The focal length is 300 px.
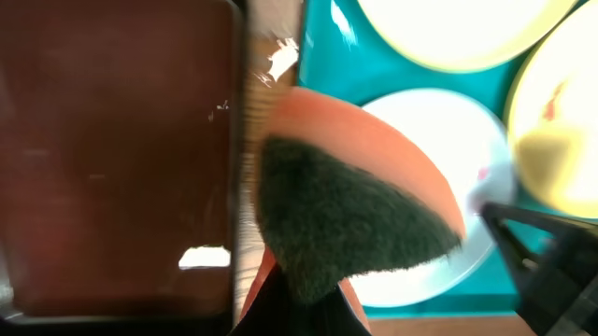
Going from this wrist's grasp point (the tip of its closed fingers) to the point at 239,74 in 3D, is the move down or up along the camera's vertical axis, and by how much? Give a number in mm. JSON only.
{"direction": "up", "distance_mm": 101}

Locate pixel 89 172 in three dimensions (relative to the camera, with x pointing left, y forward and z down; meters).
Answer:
(0.153, 0.218, 0.002)

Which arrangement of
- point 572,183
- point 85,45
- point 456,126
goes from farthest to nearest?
point 572,183 → point 456,126 → point 85,45

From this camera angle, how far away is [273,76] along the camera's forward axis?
22.0 centimetres

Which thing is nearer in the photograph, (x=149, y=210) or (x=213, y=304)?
(x=149, y=210)

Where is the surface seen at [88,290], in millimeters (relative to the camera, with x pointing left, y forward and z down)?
(171, 242, 99)

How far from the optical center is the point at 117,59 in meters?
0.200

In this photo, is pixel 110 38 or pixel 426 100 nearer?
pixel 110 38

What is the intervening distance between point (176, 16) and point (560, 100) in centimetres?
31.0

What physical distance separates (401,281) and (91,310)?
27.0 centimetres

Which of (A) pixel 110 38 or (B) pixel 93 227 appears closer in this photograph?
(A) pixel 110 38

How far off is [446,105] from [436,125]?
0.057ft

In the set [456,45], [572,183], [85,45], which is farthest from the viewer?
[572,183]

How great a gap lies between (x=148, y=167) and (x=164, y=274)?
92 mm

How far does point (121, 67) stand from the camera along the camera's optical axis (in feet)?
0.663

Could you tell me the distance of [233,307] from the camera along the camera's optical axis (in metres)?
0.268

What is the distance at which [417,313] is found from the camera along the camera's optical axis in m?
0.303

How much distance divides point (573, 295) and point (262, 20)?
0.267 meters

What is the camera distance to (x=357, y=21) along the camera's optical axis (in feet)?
0.712

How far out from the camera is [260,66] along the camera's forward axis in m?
0.216

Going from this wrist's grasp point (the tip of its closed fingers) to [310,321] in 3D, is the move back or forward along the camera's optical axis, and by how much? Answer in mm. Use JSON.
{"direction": "back", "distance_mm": 33}

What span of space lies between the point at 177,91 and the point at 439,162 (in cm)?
21.4

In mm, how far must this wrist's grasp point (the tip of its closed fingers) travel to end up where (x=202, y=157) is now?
157

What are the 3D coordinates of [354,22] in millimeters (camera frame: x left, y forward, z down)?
(-39, 217, -105)

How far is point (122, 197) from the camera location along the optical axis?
226mm

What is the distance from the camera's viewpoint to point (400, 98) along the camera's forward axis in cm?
23.5

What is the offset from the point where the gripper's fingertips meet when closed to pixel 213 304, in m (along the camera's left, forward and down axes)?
(0.075, 0.169, 0.085)
